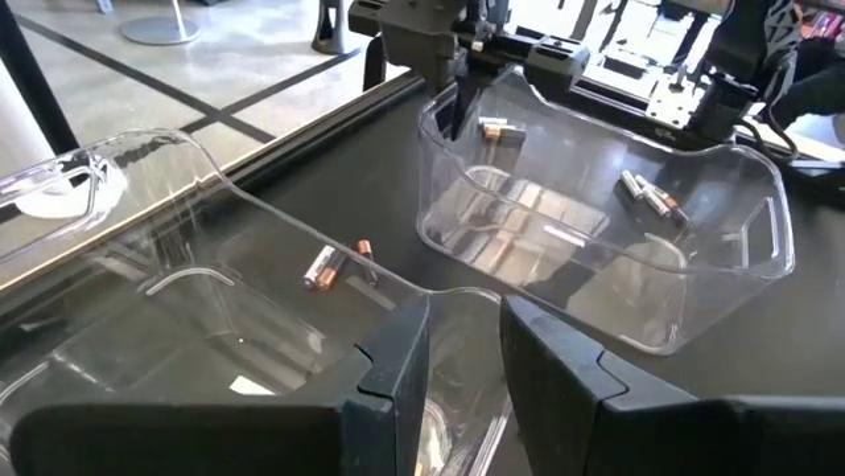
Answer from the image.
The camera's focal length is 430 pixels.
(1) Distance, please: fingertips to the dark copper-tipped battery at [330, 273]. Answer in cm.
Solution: 23.9
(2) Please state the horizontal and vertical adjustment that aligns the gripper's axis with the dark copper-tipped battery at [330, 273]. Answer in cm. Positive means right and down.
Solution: [-8.5, 8.0]
